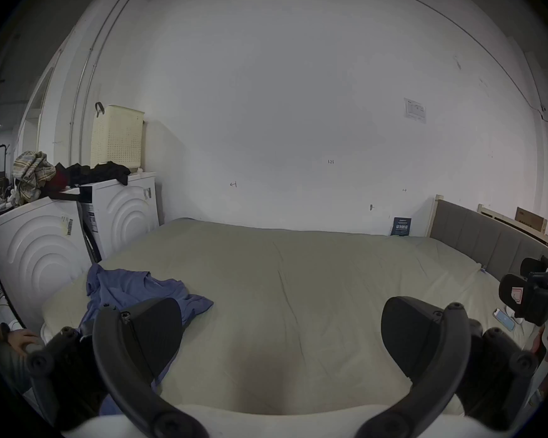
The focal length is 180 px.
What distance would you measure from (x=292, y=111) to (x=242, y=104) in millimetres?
339

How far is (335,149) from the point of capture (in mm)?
1072

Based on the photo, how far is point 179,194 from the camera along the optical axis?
126.5 centimetres

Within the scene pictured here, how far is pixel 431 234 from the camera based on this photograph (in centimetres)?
105.2

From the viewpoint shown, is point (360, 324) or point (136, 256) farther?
point (136, 256)

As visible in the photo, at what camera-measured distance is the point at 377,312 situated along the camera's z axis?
46.1 cm

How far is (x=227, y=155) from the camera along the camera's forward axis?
45.21 inches

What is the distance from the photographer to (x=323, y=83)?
94.1 cm

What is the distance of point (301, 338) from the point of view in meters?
0.397

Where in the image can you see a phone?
[504, 319]

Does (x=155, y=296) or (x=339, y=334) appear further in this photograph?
(x=155, y=296)

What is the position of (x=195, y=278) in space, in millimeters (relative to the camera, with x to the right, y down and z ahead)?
(-293, 222, 604)

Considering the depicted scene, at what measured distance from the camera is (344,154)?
107.4 centimetres

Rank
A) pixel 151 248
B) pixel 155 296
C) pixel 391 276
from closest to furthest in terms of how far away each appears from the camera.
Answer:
pixel 155 296 → pixel 391 276 → pixel 151 248

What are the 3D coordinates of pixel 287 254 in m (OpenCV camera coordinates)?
(0.066, 0.168, 0.839)

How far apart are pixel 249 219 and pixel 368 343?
105.0 cm

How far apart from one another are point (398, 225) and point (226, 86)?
165.2 centimetres

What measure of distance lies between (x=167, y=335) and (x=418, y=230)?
5.445ft

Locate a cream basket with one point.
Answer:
[115,137]
